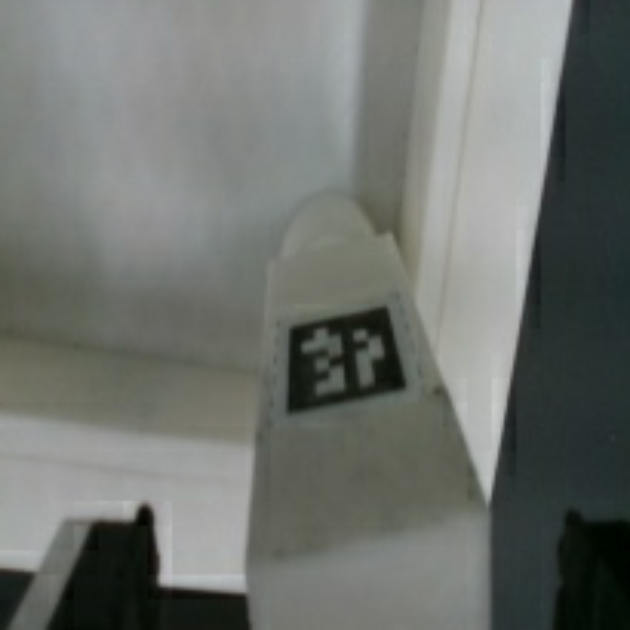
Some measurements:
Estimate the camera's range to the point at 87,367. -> 5.6 inches
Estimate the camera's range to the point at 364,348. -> 3.5 inches
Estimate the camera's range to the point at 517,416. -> 6.5 inches
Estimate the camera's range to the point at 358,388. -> 3.2 inches
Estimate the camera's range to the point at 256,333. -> 6.0 inches
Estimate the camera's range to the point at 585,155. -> 5.8 inches
